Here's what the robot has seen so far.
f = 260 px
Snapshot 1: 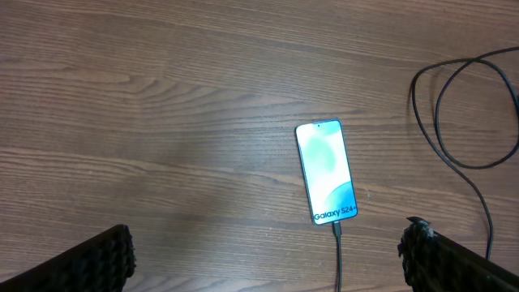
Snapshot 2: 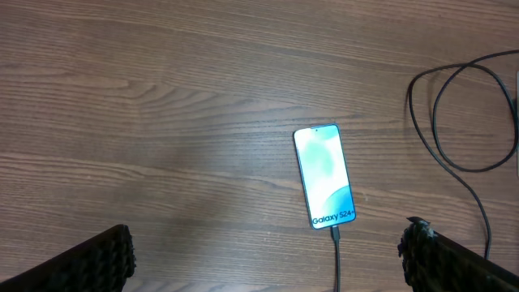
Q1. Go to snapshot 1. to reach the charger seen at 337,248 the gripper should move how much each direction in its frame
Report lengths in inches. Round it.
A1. Relative to the jaws and in their own frame, the charger seen at 337,248 is 5 inches to the right, 10 inches down and 9 inches forward.

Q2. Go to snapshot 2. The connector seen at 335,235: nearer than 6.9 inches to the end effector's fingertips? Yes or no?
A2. No

